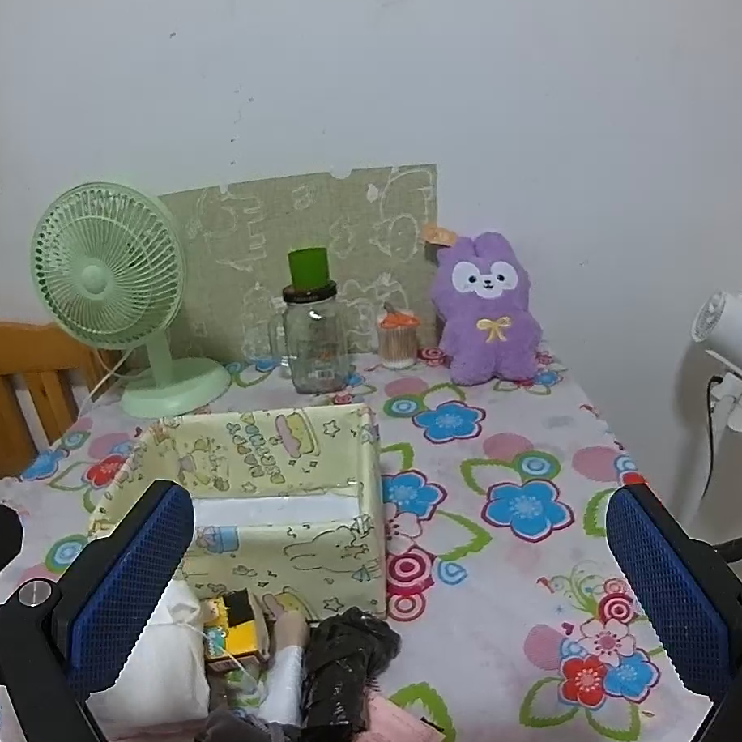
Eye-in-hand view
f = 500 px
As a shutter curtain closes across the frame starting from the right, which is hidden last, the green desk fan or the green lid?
the green desk fan

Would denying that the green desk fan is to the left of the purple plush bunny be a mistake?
yes

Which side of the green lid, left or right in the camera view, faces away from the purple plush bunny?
left

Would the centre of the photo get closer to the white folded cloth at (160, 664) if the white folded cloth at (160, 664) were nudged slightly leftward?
no

